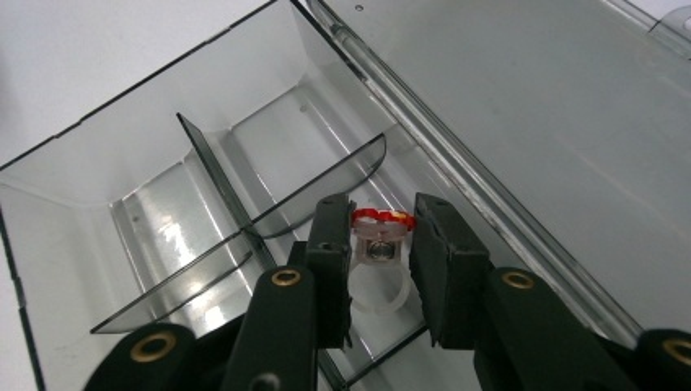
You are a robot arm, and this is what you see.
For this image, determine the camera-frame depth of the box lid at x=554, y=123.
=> 14.2 cm
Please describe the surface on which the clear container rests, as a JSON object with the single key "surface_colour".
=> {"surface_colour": "white"}
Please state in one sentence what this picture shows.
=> A black two-fingered gripper holds a small ring with a red top over a transparent plastic box that is divided into compartments.
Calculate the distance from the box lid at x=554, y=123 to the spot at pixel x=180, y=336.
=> 15.0 cm
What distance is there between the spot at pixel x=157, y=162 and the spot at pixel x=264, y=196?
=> 5.3 cm
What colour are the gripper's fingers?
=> Black
